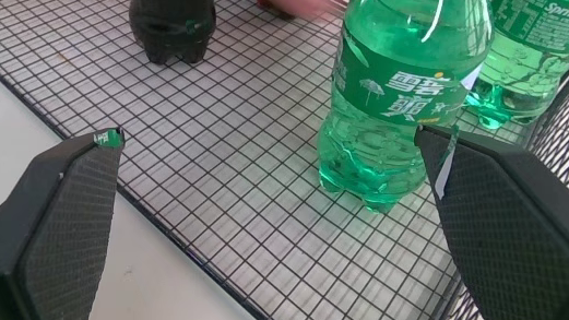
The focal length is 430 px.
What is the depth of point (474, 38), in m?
0.17
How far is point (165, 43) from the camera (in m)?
0.29
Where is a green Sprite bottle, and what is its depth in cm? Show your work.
Position in the image: (403, 60)
Endpoints: (349, 3), (479, 68)
Size in pixels = sqrt((479 - 349)^2 + (68 - 3)^2) = 145 px
Actual size: about 5.9 cm
Depth = focal length * actual size / size in pixels = 430 * 5.9 / 145 = 17.5 cm
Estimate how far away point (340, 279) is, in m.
0.22
